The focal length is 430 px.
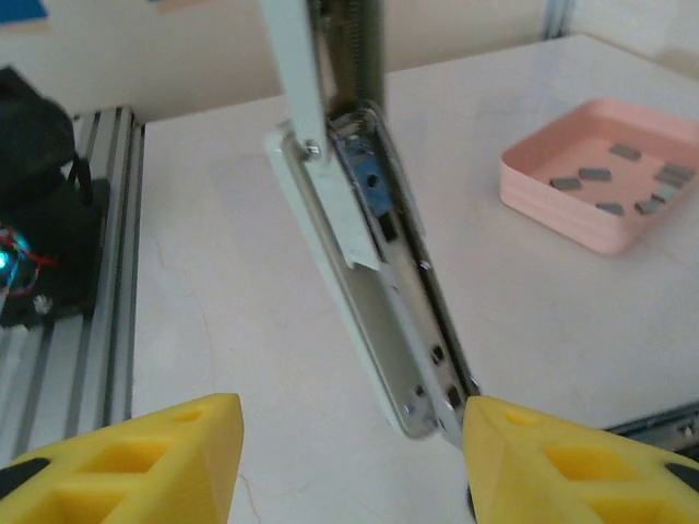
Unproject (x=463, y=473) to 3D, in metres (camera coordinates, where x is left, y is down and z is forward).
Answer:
(-0.064, 0.117, 0.236)

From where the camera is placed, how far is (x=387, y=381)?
0.506 ft

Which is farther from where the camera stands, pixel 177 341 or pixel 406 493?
pixel 177 341

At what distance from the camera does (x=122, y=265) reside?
0.382 meters

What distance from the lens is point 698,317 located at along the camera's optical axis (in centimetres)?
29.7

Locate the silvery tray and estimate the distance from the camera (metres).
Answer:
[414,305], 0.137 metres

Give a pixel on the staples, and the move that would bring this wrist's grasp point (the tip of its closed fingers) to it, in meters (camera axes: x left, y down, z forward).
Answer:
(595, 174), offset (-0.240, -0.119, 0.319)

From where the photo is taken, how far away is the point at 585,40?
682 millimetres

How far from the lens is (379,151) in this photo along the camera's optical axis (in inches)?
4.85

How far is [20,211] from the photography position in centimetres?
34.2

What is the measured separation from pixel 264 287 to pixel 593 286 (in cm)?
25.5

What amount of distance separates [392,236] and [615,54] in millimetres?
708

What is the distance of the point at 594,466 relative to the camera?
0.070 m

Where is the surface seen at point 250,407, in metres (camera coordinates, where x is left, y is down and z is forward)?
(0.062, 0.093, 0.274)

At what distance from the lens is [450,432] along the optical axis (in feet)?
0.500

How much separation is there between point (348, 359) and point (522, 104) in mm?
427

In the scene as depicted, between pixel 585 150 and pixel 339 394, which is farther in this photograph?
pixel 585 150

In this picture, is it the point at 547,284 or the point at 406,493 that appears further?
the point at 547,284

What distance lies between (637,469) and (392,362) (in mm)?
95
